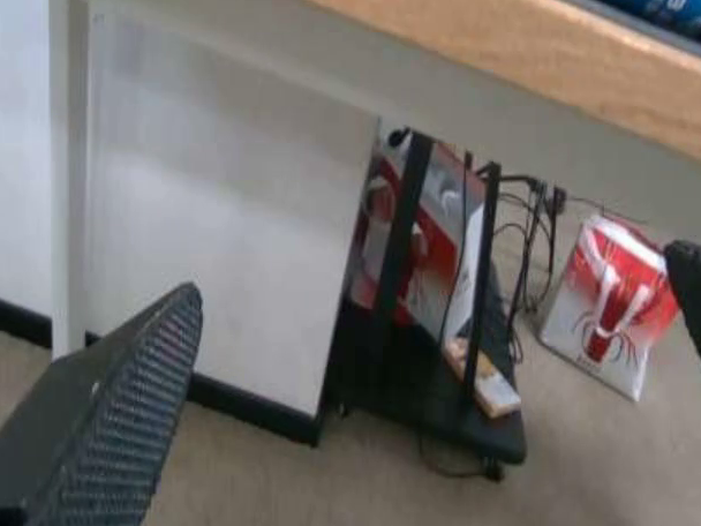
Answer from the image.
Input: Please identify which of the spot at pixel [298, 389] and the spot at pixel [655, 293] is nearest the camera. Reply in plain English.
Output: The spot at pixel [298, 389] is in front.
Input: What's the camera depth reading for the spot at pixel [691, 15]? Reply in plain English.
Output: The camera is 23.6 cm from the spot at pixel [691, 15].
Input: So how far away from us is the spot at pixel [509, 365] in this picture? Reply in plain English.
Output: Around 129.8 cm.
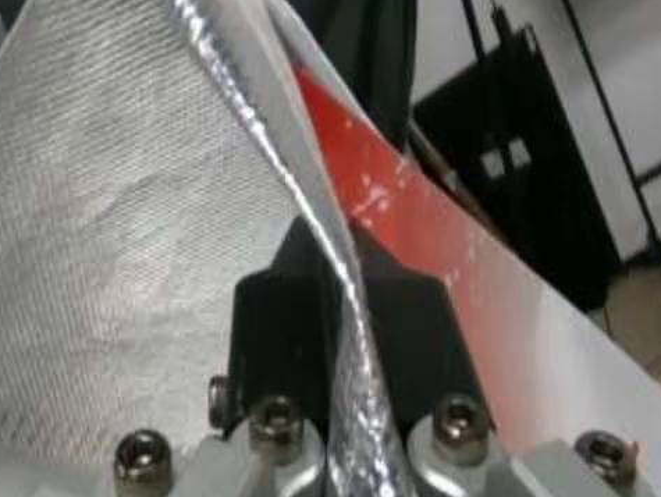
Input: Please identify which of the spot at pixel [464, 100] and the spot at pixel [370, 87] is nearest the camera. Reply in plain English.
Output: The spot at pixel [370, 87] is in front.
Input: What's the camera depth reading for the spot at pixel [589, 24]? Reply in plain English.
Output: The camera is 256.2 cm from the spot at pixel [589, 24].
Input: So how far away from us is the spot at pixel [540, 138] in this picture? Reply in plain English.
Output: Around 258.4 cm.
